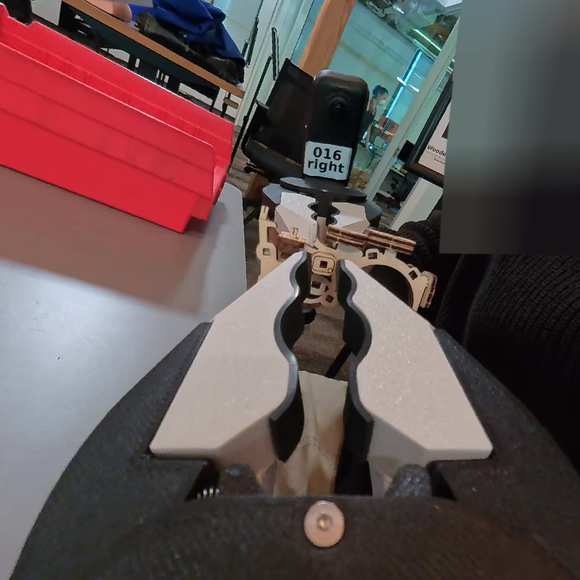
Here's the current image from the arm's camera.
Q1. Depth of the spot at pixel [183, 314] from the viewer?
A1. 0.278 meters

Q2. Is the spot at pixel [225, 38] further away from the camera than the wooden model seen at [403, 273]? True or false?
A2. true

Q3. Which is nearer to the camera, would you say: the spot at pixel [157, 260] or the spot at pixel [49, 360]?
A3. the spot at pixel [49, 360]

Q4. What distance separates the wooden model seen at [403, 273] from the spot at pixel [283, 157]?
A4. 2.470 meters

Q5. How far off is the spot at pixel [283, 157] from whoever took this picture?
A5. 2.439 meters

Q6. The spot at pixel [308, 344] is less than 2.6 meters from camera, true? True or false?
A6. true

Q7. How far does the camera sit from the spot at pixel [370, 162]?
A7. 4.646 meters

